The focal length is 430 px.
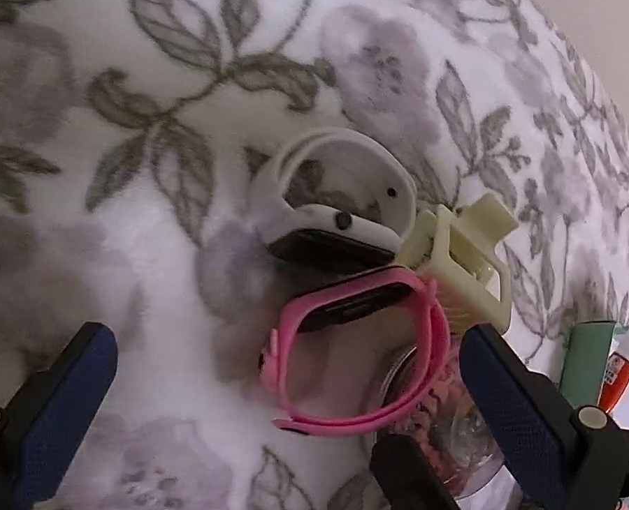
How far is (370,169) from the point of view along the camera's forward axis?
0.158 m

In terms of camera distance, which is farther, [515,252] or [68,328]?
[515,252]

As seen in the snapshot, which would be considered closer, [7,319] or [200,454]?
[7,319]

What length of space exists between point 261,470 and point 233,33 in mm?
159

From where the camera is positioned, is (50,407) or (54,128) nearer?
(50,407)

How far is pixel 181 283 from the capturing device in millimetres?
129

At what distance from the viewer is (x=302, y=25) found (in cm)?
15.8

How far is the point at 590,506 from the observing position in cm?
4.8

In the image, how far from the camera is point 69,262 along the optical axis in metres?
0.112

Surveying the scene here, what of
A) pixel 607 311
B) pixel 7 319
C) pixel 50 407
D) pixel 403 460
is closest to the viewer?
pixel 50 407

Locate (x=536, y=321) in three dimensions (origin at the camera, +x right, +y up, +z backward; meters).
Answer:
(0.123, -0.040, -0.215)

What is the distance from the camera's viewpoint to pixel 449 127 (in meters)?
0.192

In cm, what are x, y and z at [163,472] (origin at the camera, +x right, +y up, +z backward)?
(-4.7, -7.1, -12.0)

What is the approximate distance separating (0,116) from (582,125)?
1.160 ft

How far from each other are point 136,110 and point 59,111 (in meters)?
0.026

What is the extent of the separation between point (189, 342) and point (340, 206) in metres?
0.073

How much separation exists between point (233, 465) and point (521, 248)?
175 mm

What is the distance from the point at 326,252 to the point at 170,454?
82 millimetres

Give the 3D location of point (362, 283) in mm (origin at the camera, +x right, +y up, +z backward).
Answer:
(15, -9, -133)

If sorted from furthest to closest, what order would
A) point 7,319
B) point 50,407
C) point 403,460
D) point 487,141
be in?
point 487,141 → point 403,460 → point 7,319 → point 50,407

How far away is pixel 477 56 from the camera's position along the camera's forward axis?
20.9 centimetres

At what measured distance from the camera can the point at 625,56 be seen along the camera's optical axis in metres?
0.288

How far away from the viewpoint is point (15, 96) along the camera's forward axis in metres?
0.105
